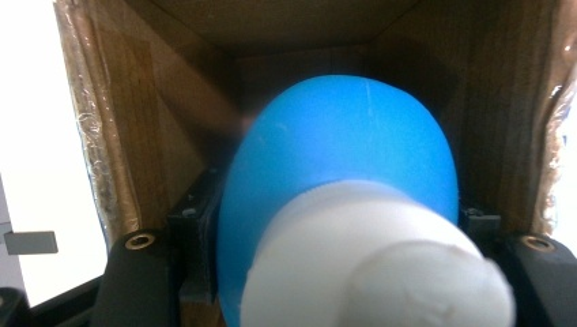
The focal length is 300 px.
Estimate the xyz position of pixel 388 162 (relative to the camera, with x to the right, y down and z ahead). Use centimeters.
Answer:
(2.7, 0.0, 8.1)

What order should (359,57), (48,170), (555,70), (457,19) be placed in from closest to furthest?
(555,70)
(457,19)
(359,57)
(48,170)

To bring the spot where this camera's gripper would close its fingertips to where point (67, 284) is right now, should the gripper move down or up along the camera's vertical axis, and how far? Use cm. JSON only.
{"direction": "down", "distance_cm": 10.9}

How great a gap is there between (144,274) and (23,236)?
30.0cm

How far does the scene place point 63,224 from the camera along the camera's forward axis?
0.269 meters

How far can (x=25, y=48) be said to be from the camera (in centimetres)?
23.1

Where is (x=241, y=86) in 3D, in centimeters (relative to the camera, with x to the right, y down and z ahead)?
(-3.5, -5.7, 21.8)

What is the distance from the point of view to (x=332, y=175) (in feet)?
0.258

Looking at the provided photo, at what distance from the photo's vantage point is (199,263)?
0.081 meters

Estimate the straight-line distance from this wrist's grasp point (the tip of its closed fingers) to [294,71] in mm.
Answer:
129

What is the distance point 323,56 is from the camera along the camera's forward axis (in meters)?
0.215

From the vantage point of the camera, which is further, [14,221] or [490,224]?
[14,221]

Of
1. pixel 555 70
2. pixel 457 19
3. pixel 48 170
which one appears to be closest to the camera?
pixel 555 70

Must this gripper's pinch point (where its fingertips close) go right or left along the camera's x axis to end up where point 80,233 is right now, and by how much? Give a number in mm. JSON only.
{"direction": "left", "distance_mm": 202}

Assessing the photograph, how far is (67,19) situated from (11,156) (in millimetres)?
280

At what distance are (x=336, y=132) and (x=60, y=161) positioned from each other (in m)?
0.274

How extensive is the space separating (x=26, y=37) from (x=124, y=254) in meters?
0.259

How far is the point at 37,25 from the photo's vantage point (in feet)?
0.744

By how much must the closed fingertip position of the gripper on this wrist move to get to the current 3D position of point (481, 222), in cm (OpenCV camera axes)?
(4.5, 0.9, -3.1)

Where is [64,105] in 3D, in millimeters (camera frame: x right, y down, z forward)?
(-186, -48, 242)

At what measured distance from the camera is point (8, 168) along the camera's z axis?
0.258 meters

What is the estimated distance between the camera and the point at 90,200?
10.41 inches

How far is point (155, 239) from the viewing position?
0.250 ft

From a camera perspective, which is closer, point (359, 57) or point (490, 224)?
point (490, 224)

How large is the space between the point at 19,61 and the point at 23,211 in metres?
0.132

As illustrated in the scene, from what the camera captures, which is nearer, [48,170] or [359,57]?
[359,57]

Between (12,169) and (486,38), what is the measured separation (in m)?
0.349
